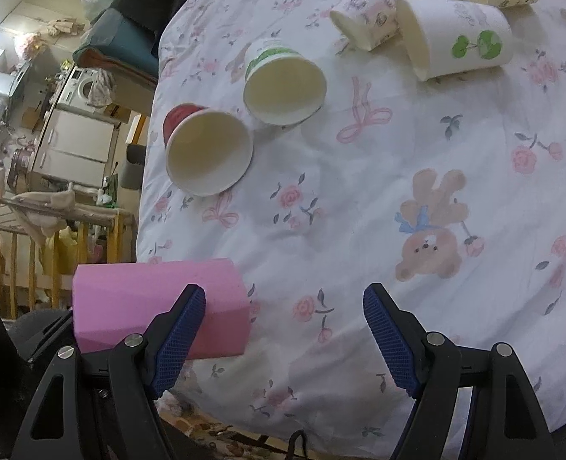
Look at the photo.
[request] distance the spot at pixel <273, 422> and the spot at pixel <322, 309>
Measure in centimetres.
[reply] 11.6 cm
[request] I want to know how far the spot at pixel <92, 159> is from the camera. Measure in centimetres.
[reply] Depth: 190.8 cm.
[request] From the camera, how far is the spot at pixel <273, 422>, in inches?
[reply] Around 7.1 in.
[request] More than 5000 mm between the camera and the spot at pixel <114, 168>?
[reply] no
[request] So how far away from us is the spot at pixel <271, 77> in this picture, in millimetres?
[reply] Looks like 182 mm.
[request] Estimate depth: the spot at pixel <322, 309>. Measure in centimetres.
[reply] The camera is 18.5 cm from the spot at pixel <322, 309>.
